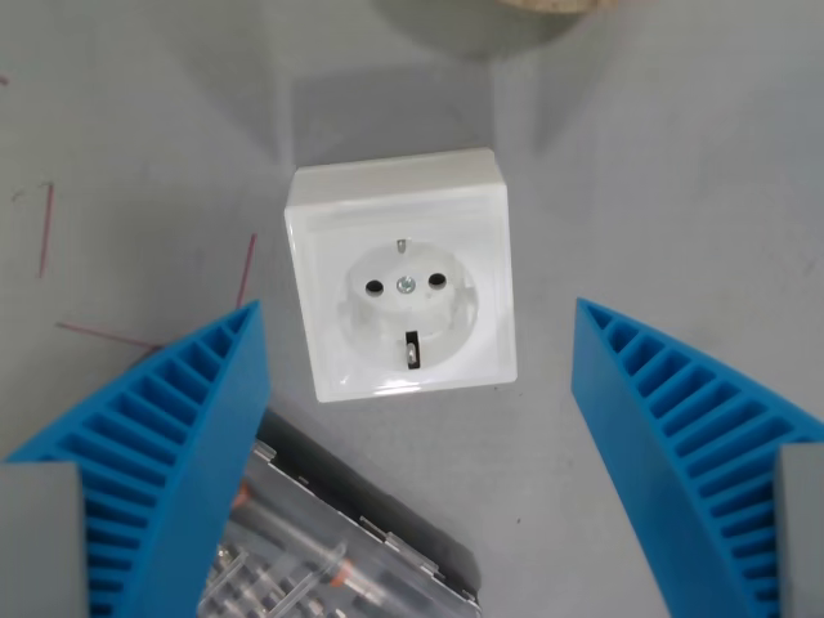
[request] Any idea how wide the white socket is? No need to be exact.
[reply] Around 60 mm
